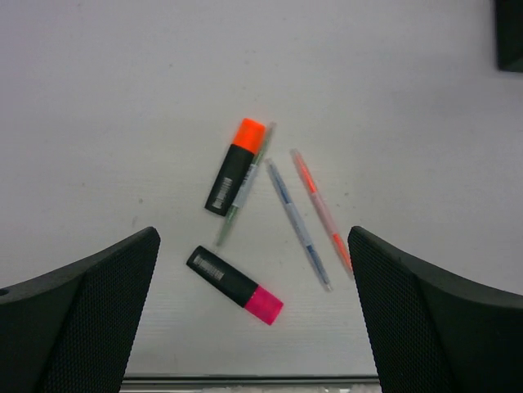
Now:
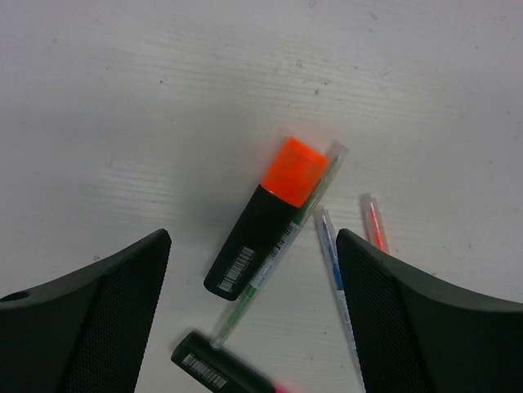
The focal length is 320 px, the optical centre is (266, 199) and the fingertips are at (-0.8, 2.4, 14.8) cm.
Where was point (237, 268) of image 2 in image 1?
[223, 192]
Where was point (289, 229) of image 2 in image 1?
[250, 168]
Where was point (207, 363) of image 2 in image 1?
[210, 261]
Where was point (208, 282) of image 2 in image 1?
[207, 205]
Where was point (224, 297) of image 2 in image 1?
[217, 213]
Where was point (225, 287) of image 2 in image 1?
[217, 205]
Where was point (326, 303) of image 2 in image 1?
[283, 219]
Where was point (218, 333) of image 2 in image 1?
[216, 243]
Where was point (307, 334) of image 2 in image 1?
[274, 242]
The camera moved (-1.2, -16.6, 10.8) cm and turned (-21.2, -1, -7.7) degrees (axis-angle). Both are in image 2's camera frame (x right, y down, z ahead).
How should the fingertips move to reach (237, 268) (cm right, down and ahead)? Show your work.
Match in image 1: (223, 192)
Lens distortion: small
Without the rotation = (223, 192) rotated by (21.2, 1, 7.7) degrees = (235, 61)
Disparity in y = 61 − 268 = -207 px
Pixels from centre = 61 − 199 = -138 px
Depth = (focal length × move down − pixels from centre × move ahead) / disparity = (320 × (-16.6) − (-138) × 10.8) / (-207) = (-5312 − (-1490.4)) / (-207) = -3821.6 / (-207) = 18.5 cm
Right of the camera = (x − centre x) × depth / focal length = (237 − 266) × 18.5 / 320 = -1.7 cm
Down from the camera = (y − centre y) × depth / focal length = (268 − 199) × 18.5 / 320 = 4.0 cm
Offset = (right, down, depth) − fingertips = (-1.7, 4.0, 18.5) − (-0.8, 2.4, 14.8) = (-0.9, 1.6, 3.7) cm
Would the fingertips close on that exact spot? no
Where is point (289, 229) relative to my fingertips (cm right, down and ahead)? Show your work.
Match in image 1: (250, 168)
Lens distortion: small
Without the rotation = (250, 168) rotated by (21.2, 1, 7.7) degrees = (268, 36)
Disparity in y = 36 − 229 = -193 px
Pixels from centre = 36 − 199 = -163 px
Depth = (focal length × move down − pixels from centre × move ahead) / disparity = (320 × (-16.6) − (-163) × 10.8) / (-193) = (-5312 − (-1760.4)) / (-193) = -3551.6 / (-193) = 18.4 cm
Right of the camera = (x − centre x) × depth / focal length = (289 − 266) × 18.4 / 320 = 1.3 cm
Down from the camera = (y − centre y) × depth / focal length = (229 − 199) × 18.4 / 320 = 1.7 cm
Offset = (right, down, depth) − fingertips = (1.3, 1.7, 18.4) − (-0.8, 2.4, 14.8) = (2.1, -0.7, 3.6) cm
Would the fingertips close on that exact spot? no
